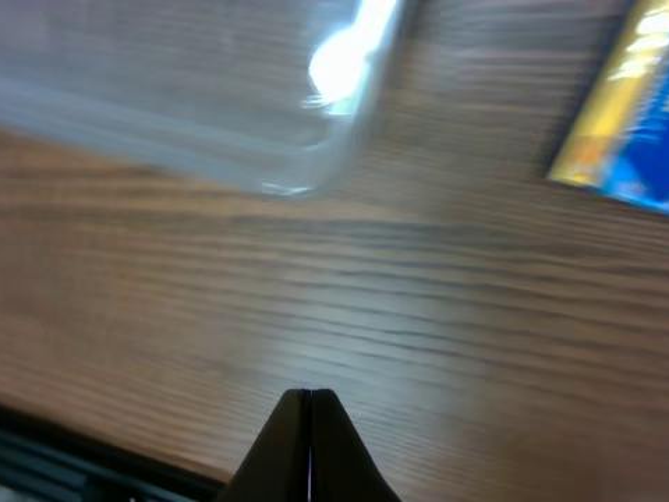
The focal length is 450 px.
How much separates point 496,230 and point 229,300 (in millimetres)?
144

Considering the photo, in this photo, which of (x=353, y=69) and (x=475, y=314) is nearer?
(x=353, y=69)

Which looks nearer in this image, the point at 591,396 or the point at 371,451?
the point at 591,396

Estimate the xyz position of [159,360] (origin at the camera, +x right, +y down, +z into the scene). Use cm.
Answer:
(-11.0, 6.9, 27.7)

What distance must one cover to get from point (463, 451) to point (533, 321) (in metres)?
0.085

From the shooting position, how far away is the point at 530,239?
0.207 metres

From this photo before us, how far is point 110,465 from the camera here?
12.03 inches

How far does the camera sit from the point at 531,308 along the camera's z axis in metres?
0.217

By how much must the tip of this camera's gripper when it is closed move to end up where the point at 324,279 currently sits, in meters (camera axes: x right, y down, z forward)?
(0.001, -0.020, 0.140)

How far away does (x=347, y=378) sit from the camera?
9.90 inches

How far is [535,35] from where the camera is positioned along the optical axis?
18.2 centimetres

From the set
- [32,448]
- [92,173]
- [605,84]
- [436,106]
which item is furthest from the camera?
[32,448]

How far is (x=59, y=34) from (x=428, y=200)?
204 mm

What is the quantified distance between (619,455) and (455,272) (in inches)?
4.85

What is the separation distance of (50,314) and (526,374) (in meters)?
0.287

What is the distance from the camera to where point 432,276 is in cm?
22.2

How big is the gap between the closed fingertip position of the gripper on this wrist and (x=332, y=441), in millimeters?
27

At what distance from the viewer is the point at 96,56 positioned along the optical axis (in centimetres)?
22.0

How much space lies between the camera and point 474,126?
197 mm

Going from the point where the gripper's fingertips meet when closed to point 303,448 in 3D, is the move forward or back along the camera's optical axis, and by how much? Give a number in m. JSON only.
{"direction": "back", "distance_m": 0.023}

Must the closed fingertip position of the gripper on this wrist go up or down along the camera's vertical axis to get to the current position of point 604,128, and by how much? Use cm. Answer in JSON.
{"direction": "up", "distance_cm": 7.6}

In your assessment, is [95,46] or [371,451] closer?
[95,46]

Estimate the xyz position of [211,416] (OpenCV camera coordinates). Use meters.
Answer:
(-0.079, 0.105, 0.282)

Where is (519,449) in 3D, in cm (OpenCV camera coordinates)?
(9.6, 10.4, 24.3)

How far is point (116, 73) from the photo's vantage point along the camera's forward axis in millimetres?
221

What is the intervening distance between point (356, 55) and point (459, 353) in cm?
15.1

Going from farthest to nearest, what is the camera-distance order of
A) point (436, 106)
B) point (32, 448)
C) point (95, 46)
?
point (32, 448) → point (95, 46) → point (436, 106)
